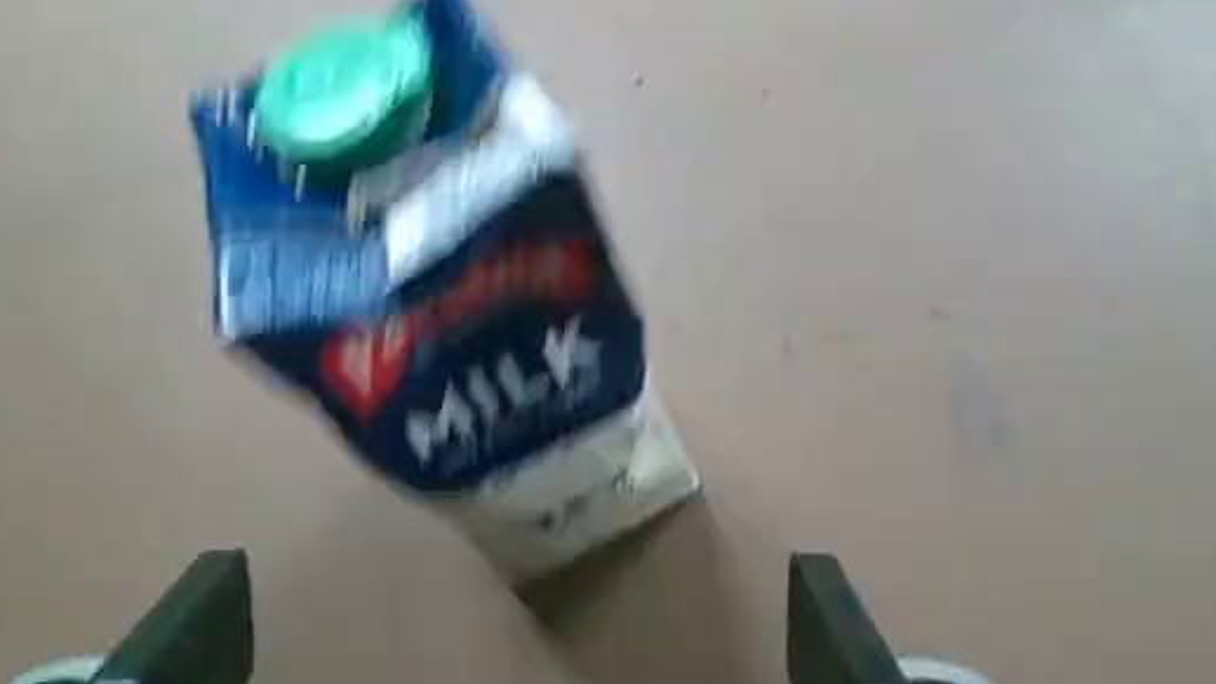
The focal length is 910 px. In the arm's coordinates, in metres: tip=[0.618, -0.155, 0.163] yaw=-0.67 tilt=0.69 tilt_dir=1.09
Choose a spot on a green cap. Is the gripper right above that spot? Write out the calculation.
Green cap: at (346, 97)
Spot straight below the gripper: (631, 673)
Offset right in the picture ≈ -0.028 m
Offset up in the picture ≈ 0.077 m
Picture right, in the arm's axes = (cos(yaw), sin(yaw)) = (cos(-0.67), sin(-0.67)) = (0.784, -0.621)
Picture up, in the arm's axes = (-sin(yaw), cos(yaw)) = (0.621, 0.784)
Move = offset right × picture right + offset up × picture up = -0.028 × (0.784, -0.621) + 0.077 × (0.621, 0.784) = (0.026, 0.078) m
New position = tip + move = (0.618, -0.155) + (0.026, 0.078) = (0.644, -0.077) m
Length of the move = √(0.026² + 0.078²) = 0.082 m
Lined up (within 0.02 m)? 0.082 ≥ 0.02, so no
